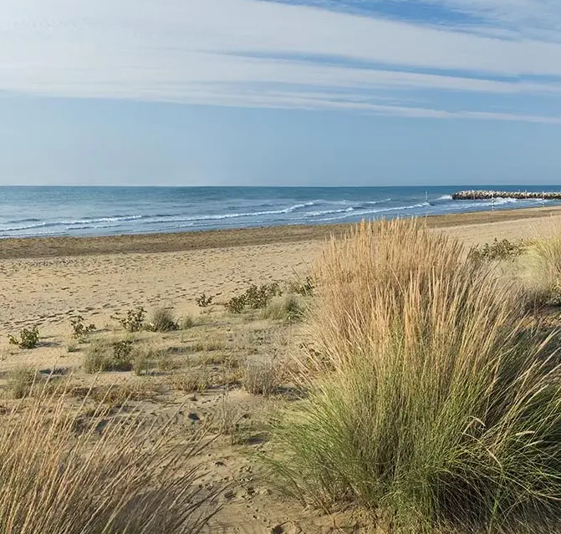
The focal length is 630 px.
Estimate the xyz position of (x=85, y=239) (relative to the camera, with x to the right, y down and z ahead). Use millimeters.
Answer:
(-9191, -1301, 29621)

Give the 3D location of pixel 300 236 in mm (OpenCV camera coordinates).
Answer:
(974, -1502, 30503)

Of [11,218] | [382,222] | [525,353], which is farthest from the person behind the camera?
[11,218]

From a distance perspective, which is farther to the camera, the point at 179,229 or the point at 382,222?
the point at 179,229

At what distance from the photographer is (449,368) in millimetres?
3379

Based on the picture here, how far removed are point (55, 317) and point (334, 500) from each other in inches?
342

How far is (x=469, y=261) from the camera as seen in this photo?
6.22 m

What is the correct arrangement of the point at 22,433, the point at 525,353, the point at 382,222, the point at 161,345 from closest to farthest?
1. the point at 22,433
2. the point at 525,353
3. the point at 382,222
4. the point at 161,345

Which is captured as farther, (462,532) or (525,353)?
(525,353)

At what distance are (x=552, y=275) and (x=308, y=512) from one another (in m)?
7.51

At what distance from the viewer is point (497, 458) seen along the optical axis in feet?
10.1

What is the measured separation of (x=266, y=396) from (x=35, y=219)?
47713 mm

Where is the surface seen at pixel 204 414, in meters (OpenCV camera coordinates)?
(-0.63, 1.21, 5.17)

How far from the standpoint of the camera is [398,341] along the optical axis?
3.55 meters

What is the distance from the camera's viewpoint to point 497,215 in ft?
142

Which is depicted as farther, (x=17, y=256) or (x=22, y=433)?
(x=17, y=256)

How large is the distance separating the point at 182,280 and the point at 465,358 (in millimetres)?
12897

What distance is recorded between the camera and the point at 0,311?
11.9 meters

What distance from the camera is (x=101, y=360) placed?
6.65 m

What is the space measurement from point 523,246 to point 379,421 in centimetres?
1266

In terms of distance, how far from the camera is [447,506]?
314cm

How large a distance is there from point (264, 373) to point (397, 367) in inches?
94.0

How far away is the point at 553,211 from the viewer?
45.3m
